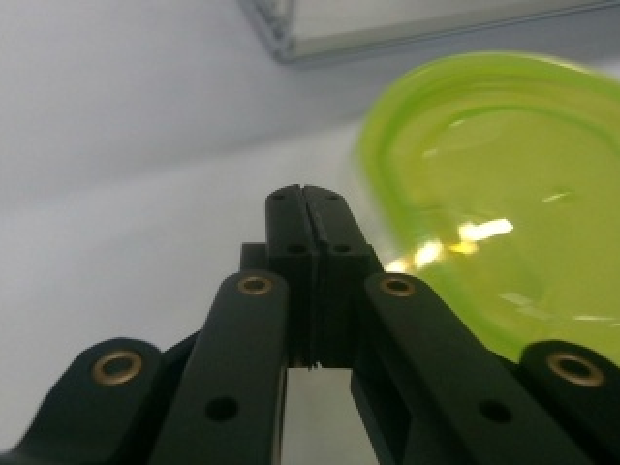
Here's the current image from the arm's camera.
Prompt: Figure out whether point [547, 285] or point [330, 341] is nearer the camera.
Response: point [330, 341]

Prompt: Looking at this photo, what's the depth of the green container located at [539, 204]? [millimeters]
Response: 186 mm

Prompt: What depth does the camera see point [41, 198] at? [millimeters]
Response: 150 mm

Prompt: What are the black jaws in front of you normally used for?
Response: Gripping and picking up objects

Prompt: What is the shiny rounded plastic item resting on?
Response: A white surface

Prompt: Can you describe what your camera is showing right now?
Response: My closed black gripper is over a white surface, with a shiny translucent yellow-green plastic item on the right and part of a clear object at the top.

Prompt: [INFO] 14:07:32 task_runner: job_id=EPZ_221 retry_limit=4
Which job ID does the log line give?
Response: The job ID in the log line is EPZ_221.

